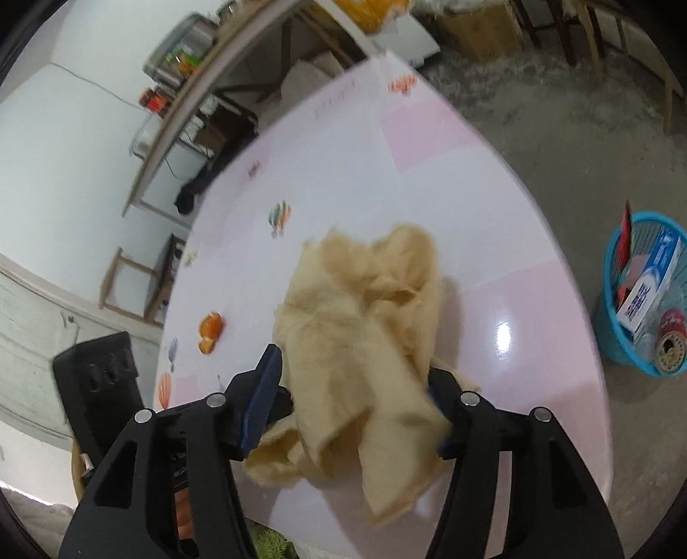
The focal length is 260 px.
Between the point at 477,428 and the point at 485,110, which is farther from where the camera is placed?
the point at 485,110

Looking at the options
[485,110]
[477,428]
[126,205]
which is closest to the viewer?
[477,428]

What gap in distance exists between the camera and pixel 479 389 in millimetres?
101

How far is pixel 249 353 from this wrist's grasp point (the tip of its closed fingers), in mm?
129

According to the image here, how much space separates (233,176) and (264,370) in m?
0.546

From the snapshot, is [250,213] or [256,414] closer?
[256,414]

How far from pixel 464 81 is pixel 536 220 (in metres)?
1.223

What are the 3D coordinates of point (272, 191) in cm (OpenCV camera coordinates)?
(-9.1, -12.2, 32.6)

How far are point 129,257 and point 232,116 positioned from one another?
1168mm

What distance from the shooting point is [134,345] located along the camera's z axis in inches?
50.60

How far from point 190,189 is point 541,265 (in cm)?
132.4

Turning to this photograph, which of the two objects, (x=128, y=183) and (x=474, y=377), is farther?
(x=128, y=183)

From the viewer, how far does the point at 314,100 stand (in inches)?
15.59

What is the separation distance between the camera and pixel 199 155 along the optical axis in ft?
4.444

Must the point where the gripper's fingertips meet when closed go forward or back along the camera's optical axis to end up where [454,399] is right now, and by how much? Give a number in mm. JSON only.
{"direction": "back", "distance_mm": 55}

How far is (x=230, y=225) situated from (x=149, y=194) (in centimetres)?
130.4

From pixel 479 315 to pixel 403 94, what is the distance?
24.8 cm

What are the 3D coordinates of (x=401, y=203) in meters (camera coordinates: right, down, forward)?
(0.042, -0.056, 0.174)

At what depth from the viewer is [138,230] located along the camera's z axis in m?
1.300

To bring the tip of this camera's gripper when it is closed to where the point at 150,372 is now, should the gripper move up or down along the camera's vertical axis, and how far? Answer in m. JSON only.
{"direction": "down", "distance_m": 0.533}

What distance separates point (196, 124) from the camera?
1306 millimetres

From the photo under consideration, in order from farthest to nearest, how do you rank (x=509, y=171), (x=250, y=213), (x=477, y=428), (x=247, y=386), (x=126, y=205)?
(x=126, y=205) > (x=250, y=213) > (x=509, y=171) > (x=247, y=386) > (x=477, y=428)

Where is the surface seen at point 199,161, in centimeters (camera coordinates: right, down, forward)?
(-90.3, -78.8, 138.6)

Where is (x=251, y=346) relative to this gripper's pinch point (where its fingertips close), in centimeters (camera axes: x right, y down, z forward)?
(-8.1, 1.9, 9.6)

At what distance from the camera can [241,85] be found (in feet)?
4.153

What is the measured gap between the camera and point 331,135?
0.933ft

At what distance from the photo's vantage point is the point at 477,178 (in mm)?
142
